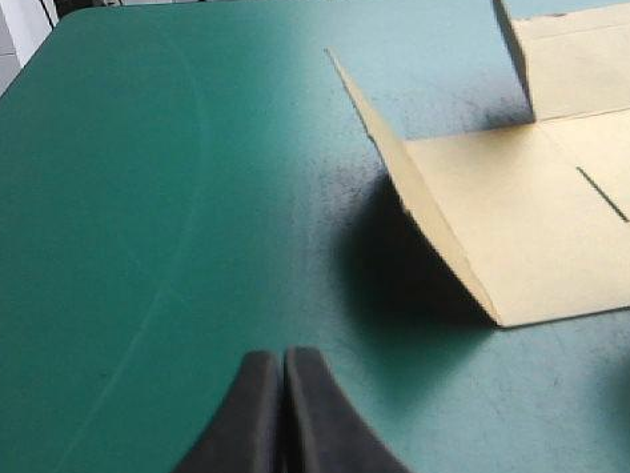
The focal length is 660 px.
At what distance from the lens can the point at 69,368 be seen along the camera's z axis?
0.340 metres

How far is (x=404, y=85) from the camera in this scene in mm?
558

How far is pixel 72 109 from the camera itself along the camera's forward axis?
1.793ft

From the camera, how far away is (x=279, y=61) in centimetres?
60.1

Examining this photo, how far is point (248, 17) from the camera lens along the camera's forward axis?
68.0 cm

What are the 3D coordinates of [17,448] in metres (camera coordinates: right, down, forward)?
(-0.139, 0.100, 0.305)

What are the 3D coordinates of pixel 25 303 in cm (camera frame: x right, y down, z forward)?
(-16.8, 3.9, 37.7)

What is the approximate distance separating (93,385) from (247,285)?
0.331 ft

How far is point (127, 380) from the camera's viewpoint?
33.3cm

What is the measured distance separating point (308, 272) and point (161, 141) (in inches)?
7.43

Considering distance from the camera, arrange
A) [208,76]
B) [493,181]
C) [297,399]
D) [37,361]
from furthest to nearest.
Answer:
[208,76], [493,181], [37,361], [297,399]

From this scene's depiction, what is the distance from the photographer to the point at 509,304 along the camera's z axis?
0.366 metres

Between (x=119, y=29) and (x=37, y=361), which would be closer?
(x=37, y=361)

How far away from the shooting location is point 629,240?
0.402m

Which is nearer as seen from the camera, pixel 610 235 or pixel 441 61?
pixel 610 235

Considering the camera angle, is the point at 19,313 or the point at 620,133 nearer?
the point at 19,313

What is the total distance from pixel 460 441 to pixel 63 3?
2.038 meters

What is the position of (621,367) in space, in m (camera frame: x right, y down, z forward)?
(0.147, 0.063, 0.333)

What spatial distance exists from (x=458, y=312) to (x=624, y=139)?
0.703ft

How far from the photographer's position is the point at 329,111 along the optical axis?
0.532 metres

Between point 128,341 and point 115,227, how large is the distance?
0.103 m

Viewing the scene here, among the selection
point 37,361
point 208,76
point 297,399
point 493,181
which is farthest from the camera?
point 208,76

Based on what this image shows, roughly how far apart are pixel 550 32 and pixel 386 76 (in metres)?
0.168
